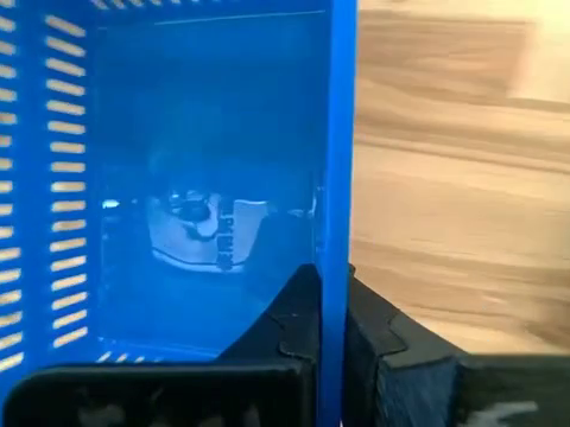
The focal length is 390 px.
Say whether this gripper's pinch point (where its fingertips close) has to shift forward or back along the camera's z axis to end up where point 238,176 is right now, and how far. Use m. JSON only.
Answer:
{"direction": "forward", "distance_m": 0.084}

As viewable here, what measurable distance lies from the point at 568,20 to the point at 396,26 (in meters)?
0.075

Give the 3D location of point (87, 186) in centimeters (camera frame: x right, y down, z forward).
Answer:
(-10.4, -1.4, 20.2)

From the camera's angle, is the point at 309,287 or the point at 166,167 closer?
the point at 309,287

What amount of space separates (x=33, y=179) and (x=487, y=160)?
216mm

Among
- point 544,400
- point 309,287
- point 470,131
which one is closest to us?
point 544,400

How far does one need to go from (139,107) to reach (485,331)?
219mm

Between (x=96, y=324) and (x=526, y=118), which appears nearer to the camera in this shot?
(x=526, y=118)

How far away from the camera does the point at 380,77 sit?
197 millimetres

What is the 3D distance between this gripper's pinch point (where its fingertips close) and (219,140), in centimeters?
11.0

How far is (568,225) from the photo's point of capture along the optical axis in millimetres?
187

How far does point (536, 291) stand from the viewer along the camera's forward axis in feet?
0.643

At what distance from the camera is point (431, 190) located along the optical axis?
201 mm

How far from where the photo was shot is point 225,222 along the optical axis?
19.6cm

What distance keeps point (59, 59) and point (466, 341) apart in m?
0.255

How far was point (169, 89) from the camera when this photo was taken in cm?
19.6

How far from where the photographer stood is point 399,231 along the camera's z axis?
20.8 cm

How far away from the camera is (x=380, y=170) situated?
0.205m

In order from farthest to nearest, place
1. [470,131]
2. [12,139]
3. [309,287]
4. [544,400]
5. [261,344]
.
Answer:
[470,131], [12,139], [309,287], [261,344], [544,400]

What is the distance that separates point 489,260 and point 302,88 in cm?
13.0

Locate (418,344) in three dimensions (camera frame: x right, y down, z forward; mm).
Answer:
(22, 22, 63)

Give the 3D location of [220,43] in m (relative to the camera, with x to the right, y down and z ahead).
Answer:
(-0.032, -0.084, 0.190)

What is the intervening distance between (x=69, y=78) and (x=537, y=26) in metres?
0.225

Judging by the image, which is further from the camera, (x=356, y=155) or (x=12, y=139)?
(x=356, y=155)

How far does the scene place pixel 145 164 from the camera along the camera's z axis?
0.661 ft

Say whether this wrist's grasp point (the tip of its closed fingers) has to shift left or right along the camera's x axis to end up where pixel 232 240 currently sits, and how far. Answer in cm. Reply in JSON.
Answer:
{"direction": "left", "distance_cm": 3.7}

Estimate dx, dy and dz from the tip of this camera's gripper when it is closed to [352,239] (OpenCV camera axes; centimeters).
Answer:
(2.7, -0.5, 10.7)
